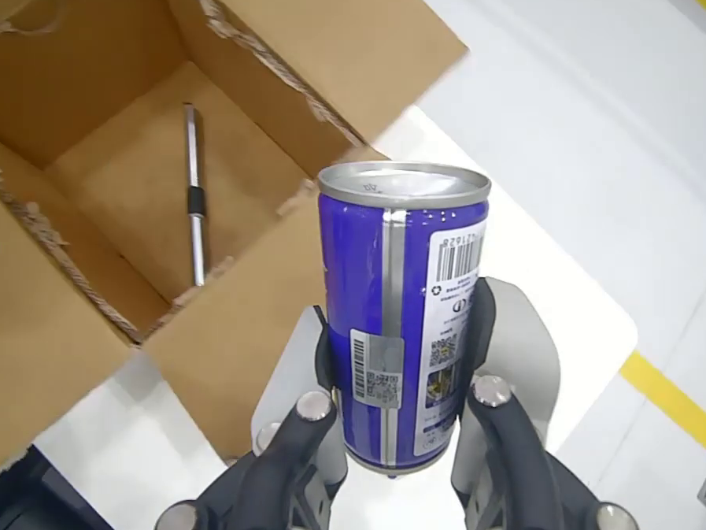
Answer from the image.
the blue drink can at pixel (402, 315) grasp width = 38 mm
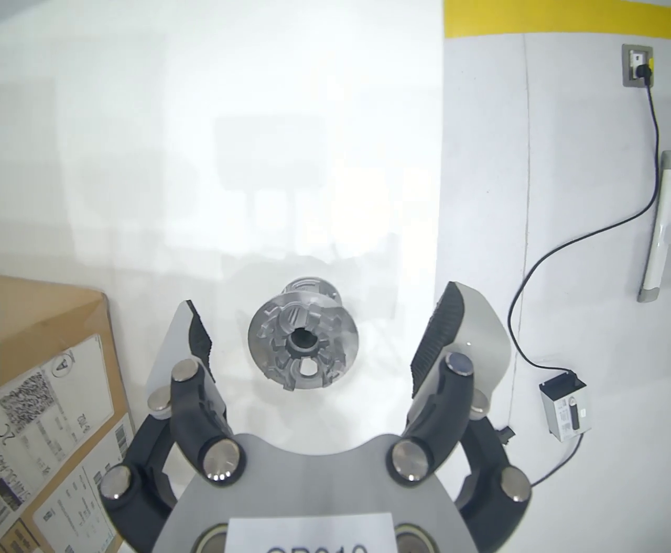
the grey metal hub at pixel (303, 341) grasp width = 53 mm
